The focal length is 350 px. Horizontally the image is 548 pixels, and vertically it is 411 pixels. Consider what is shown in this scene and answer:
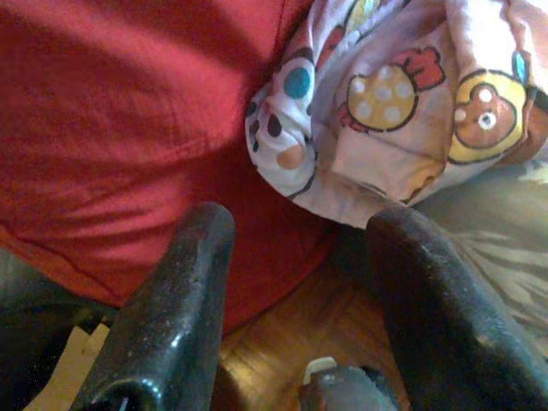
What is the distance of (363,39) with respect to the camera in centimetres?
33.4

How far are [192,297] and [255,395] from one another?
0.629 meters

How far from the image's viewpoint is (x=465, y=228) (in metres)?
0.363

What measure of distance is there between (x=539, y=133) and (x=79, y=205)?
348 mm

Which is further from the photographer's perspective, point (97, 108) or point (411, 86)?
point (411, 86)

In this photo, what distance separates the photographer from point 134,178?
0.262 metres

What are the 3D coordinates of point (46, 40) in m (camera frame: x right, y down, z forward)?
(-0.093, -0.068, 0.142)

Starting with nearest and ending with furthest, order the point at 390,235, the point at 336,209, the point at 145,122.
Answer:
the point at 390,235 → the point at 145,122 → the point at 336,209

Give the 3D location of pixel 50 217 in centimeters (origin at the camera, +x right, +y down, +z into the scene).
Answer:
(-15.4, 0.9, 24.0)

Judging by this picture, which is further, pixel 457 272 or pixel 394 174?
pixel 394 174

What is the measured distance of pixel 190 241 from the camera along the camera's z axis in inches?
2.97

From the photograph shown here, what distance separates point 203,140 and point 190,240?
0.226 m

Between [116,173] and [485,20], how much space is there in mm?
314

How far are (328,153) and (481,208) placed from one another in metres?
0.161

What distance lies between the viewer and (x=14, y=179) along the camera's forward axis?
0.196 metres

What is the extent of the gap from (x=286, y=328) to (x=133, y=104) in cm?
54.8

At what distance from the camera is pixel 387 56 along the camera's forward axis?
320 mm

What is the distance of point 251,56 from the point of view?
29.1 cm

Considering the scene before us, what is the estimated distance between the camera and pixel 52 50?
0.147 metres

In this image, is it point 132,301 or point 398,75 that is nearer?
point 132,301

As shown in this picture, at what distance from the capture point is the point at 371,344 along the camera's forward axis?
25.05 inches

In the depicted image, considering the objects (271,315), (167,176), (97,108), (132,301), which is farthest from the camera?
(271,315)

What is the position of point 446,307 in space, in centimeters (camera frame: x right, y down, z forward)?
(3.2, 1.9, 6.3)
